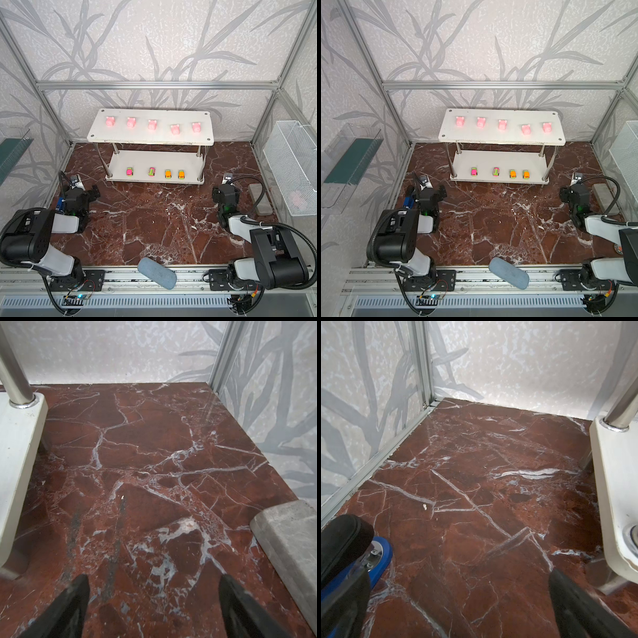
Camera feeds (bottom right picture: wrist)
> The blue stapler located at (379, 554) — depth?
16.4 centimetres
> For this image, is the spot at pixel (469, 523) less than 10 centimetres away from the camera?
no
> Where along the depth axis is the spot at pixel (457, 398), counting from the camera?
42.2 centimetres
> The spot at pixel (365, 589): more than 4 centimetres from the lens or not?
yes
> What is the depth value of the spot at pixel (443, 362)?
41.5 centimetres
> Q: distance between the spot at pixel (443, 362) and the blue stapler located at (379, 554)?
41.3 centimetres
